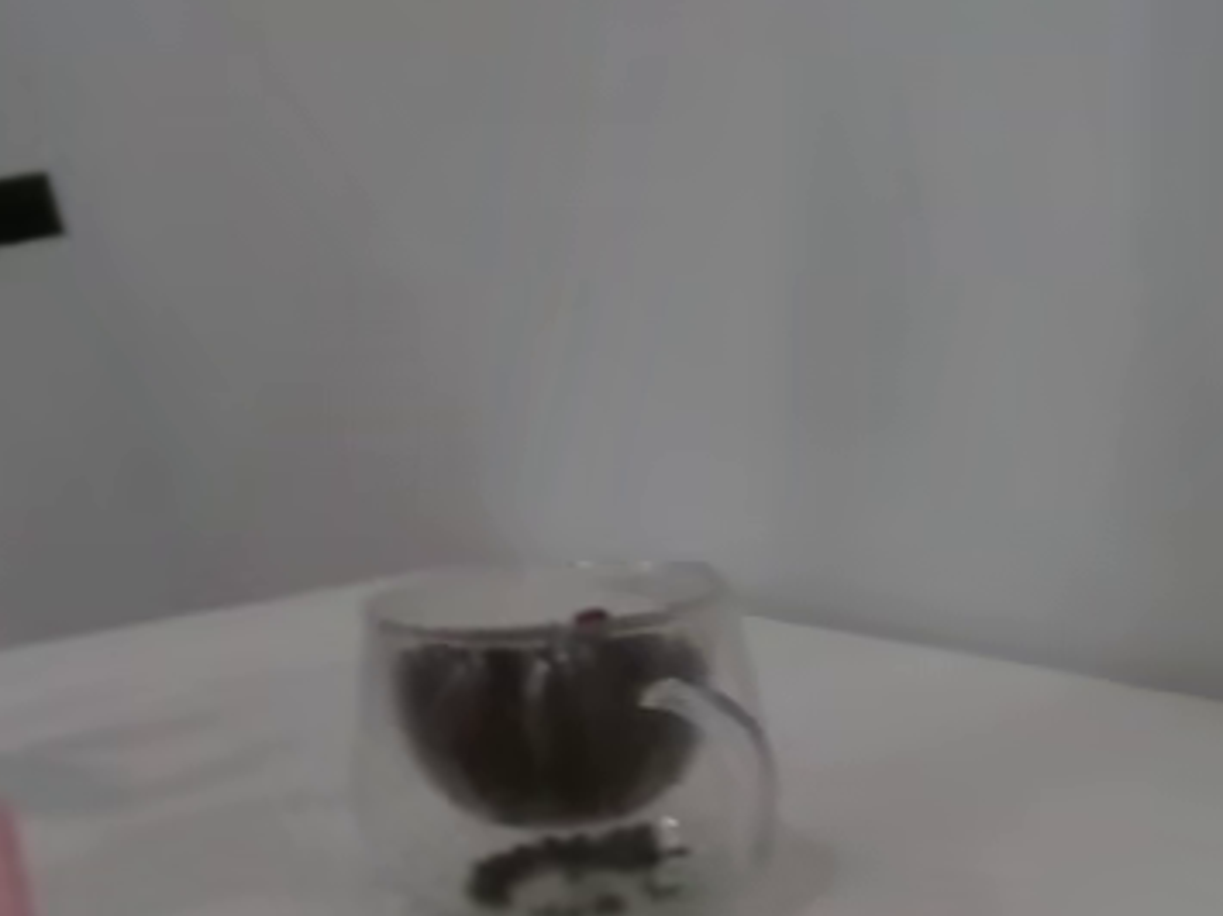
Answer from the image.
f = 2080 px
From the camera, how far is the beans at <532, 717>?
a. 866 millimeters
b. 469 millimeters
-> b
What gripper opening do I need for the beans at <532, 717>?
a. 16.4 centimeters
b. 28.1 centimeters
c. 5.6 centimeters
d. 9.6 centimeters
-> c
